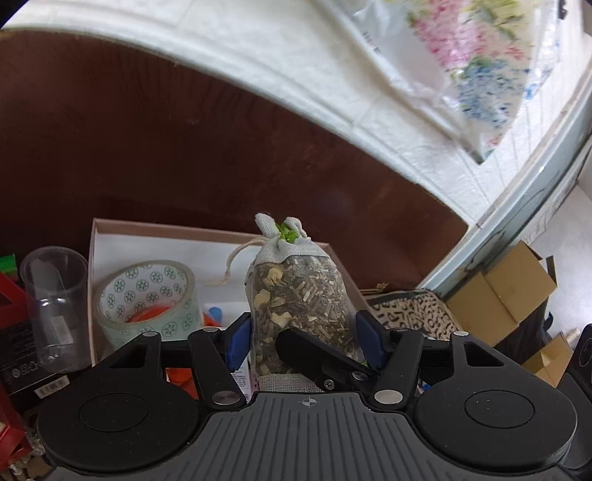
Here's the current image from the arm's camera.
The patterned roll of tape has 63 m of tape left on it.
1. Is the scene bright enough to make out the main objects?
Yes, fairly well lit
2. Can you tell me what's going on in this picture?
A black gripper with blue parts is at a small pouch of dried plant bits, in front of an open box with a roll of tape inside and a clear plastic cup beside it.
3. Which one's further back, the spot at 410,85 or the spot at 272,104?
The spot at 410,85.
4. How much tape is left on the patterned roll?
63 m
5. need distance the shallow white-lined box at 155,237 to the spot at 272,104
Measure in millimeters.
141 mm.
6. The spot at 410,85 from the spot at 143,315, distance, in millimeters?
334 mm.
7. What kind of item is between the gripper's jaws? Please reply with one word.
Pouch
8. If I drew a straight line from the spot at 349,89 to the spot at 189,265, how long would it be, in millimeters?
229 mm.
